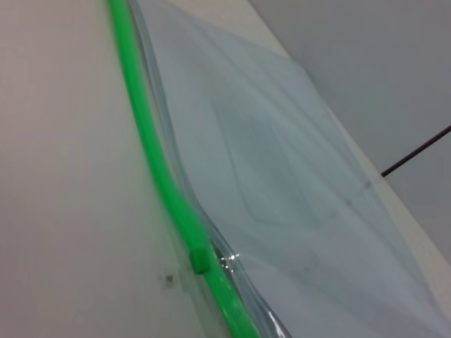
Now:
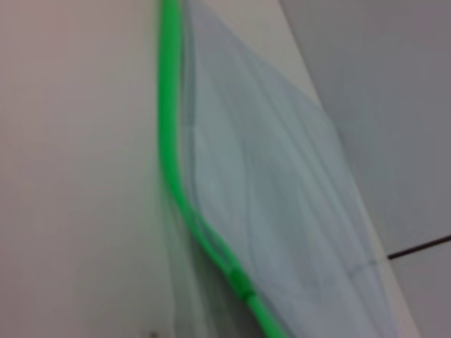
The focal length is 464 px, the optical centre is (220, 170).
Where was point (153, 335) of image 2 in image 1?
[168, 278]
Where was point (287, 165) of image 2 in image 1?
[263, 116]
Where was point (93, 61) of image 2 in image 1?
[58, 67]
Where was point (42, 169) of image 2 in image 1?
[39, 166]
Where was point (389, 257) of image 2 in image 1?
[383, 175]
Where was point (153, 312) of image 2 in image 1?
[165, 260]
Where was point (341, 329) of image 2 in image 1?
[346, 245]
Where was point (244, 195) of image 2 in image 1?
[227, 150]
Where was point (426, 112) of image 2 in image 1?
[382, 32]
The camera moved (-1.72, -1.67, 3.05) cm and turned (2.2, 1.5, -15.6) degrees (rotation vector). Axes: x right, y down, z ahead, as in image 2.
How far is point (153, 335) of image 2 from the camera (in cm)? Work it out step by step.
Match in image 1: (168, 278)
Lens distortion: small
With the camera's turn undone = (168, 278) rotated by (-2.2, -1.5, 15.6) degrees = (125, 277)
Shift in y = 277 − 335 = -58 px
Pixels from centre = 277 − 170 = 107 px
Depth = (focal length × move down − pixels from centre × move ahead) ÷ shift = (464 × (-1.67) − 107 × 3.05) ÷ (-58) = (-774.88 − 326.35) ÷ (-58) = -1101.23 ÷ (-58) = 19.0 cm
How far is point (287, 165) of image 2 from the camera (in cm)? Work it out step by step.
Match in image 1: (263, 116)
Lens distortion: small
With the camera's turn undone = (263, 116) rotated by (-2.2, -1.5, 15.6) degrees = (261, 146)
Shift in x = 261 − 287 = -26 px
Pixels from centre = 261 − 220 = 41 px
Depth = (focal length × move right − pixels from centre × move ahead) ÷ shift = (464 × (-1.72) − 41 × 3.05) ÷ (-26) = (-798.08 − 125.05) ÷ (-26) = -923.13 ÷ (-26) = 35.5 cm
